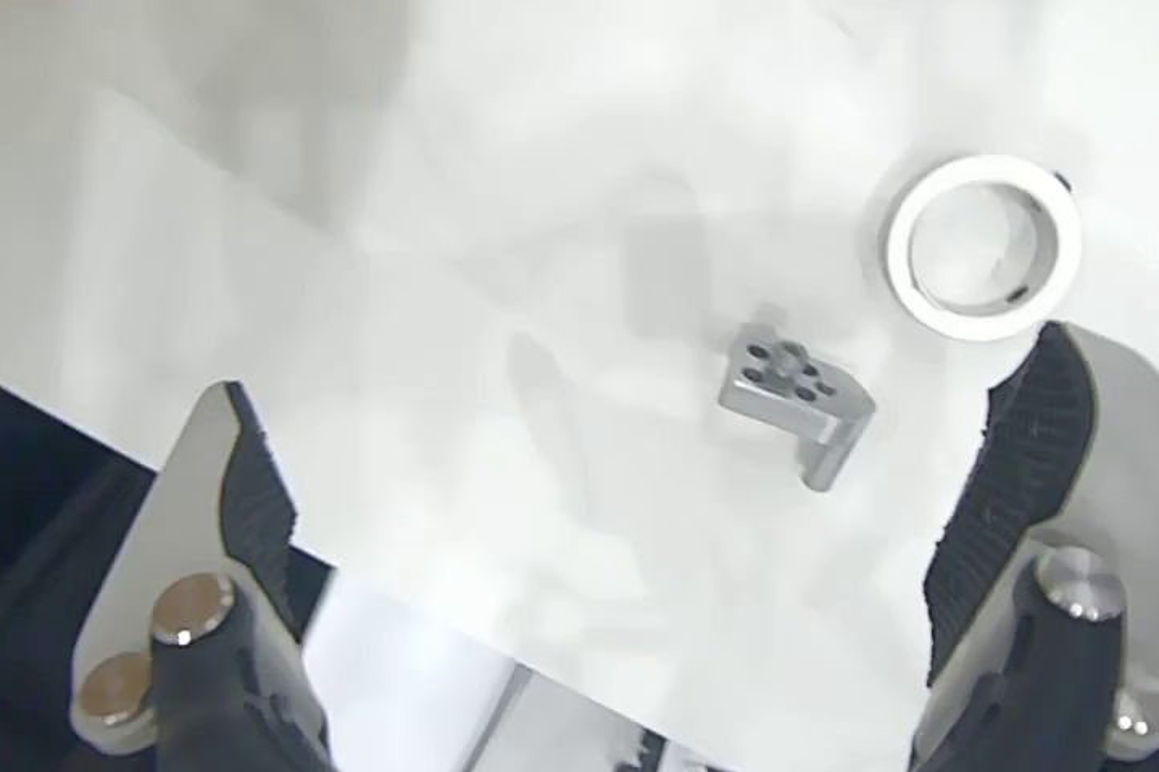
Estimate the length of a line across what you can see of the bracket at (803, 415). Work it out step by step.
Real size ≈ 4.1 cm
Edge pixels: (726, 368), (854, 446)
Apparent size = sqrt((854 - 726)^2 + (446 - 368)^2) = 150 px
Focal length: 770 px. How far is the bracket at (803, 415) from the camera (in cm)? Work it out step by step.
Depth = focal length * real size / apparent size = 770 * 4.1 / 150 = 21.0 cm
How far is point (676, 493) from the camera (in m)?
0.244
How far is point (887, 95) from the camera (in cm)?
20.4
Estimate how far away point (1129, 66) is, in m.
0.192
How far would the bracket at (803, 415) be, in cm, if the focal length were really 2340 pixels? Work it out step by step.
Depth = focal length * real size / apparent size = 2340 * 4.1 / 150 = 64.0 cm
